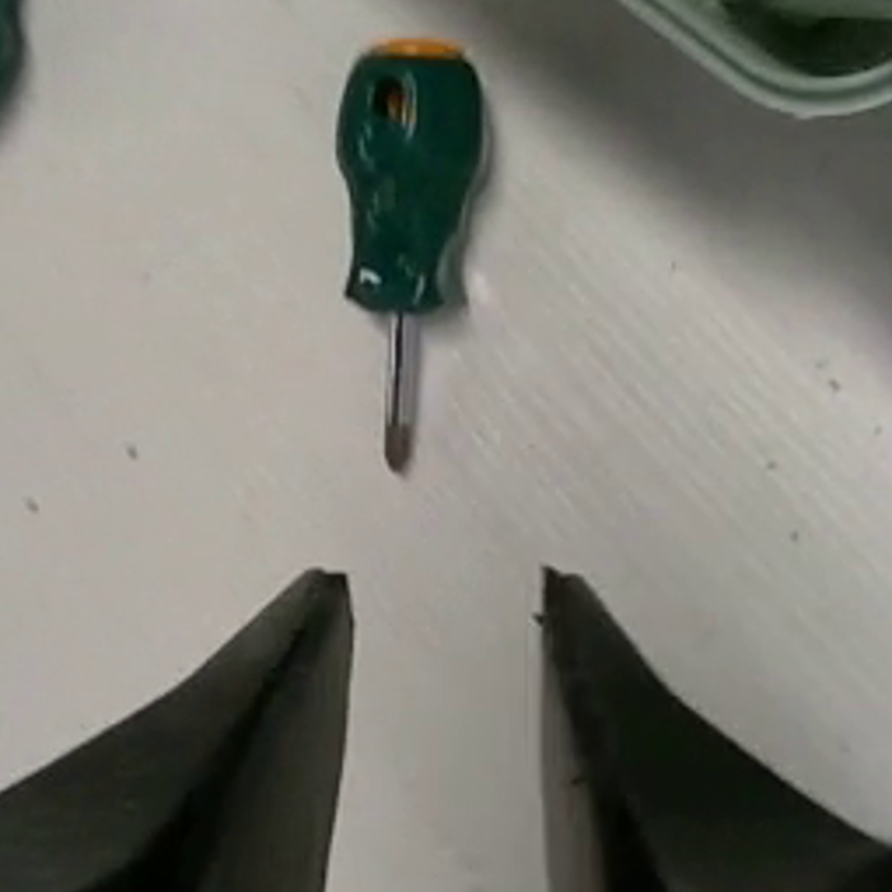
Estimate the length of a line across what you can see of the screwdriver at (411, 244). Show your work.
True size ≈ 9.8 cm
Edge pixels: (411, 40), (411, 456)
Size in the image = 456 − 40 = 416 px
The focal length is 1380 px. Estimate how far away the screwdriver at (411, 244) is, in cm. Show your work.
Distance from the camera = focal length × true size ÷ size in the image = 1380 × 9.8 ÷ 416 = 32.5 cm
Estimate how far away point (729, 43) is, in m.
0.20
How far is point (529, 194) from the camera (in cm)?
32.2
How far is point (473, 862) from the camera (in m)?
0.34
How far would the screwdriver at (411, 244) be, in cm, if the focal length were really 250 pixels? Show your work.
Distance from the camera = focal length × true size ÷ size in the image = 250 × 9.8 ÷ 416 = 5.9 cm
